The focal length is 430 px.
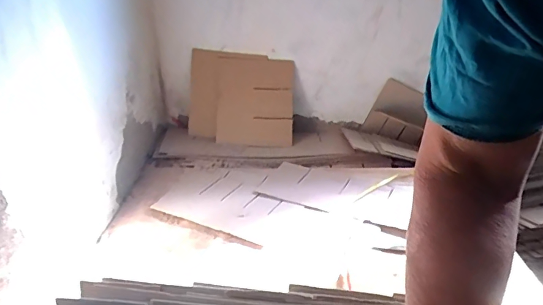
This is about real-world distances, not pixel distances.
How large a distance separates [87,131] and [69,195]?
4.47 inches

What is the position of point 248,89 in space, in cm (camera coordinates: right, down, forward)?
(-6.0, -16.6, 112.1)

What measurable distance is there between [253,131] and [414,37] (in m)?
0.481

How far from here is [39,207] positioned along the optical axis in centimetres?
67.5

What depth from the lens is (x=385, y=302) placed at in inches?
18.21

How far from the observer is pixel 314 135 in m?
1.174

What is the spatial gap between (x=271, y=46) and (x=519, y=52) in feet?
3.031

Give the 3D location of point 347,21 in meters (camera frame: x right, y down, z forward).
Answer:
(0.193, -0.333, 1.087)

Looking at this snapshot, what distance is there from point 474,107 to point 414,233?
0.370 feet

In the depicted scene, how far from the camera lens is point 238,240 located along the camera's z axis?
772 mm

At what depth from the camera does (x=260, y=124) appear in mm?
1127

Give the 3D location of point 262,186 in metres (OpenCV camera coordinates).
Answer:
(-0.021, 0.075, 0.942)

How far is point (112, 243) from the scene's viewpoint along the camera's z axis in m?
0.802

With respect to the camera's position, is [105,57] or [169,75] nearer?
[105,57]

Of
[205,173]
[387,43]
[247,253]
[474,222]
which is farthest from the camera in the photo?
[387,43]

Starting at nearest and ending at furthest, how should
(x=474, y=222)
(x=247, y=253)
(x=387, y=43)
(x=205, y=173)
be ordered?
(x=474, y=222)
(x=247, y=253)
(x=205, y=173)
(x=387, y=43)

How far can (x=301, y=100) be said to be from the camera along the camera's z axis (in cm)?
115.5

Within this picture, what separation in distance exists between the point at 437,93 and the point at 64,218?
2.132 ft

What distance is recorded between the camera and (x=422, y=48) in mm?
1120

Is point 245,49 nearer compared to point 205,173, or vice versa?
point 205,173

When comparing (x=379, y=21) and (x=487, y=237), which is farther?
(x=379, y=21)

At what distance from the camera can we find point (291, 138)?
1124 mm
